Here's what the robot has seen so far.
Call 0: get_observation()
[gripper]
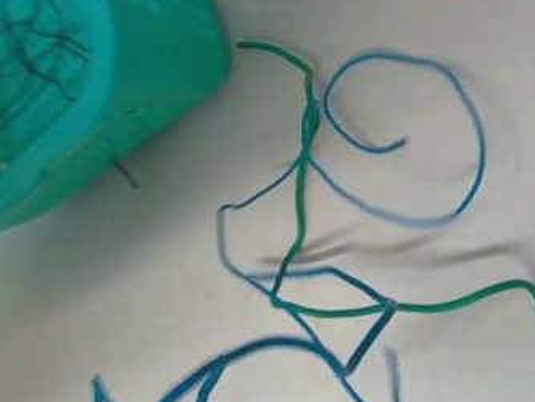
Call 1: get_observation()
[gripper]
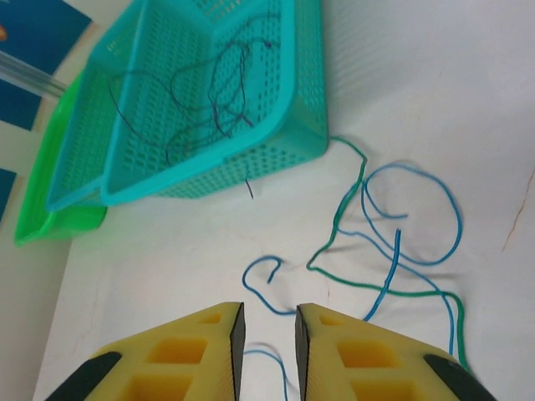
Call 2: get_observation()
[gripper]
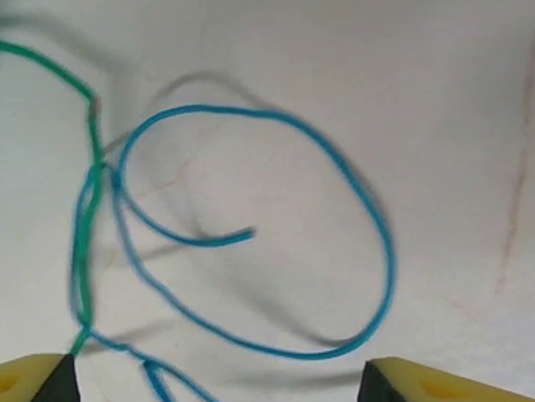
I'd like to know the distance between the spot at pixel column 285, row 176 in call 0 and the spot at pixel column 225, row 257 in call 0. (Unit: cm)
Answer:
about 5.8 cm
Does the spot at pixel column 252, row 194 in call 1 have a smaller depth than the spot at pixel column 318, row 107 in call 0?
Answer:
no
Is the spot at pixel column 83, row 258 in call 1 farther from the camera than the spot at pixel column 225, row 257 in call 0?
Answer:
yes
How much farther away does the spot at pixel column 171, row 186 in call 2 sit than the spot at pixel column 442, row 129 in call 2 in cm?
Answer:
about 2.7 cm
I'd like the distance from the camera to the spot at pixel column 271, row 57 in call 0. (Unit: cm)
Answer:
about 28.9 cm
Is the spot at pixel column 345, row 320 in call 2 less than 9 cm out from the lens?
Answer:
no
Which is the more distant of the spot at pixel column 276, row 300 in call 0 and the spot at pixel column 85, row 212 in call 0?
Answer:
the spot at pixel column 85, row 212 in call 0
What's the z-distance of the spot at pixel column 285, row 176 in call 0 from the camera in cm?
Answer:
about 28.9 cm
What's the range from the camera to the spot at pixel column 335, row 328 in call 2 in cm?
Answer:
about 16.0 cm
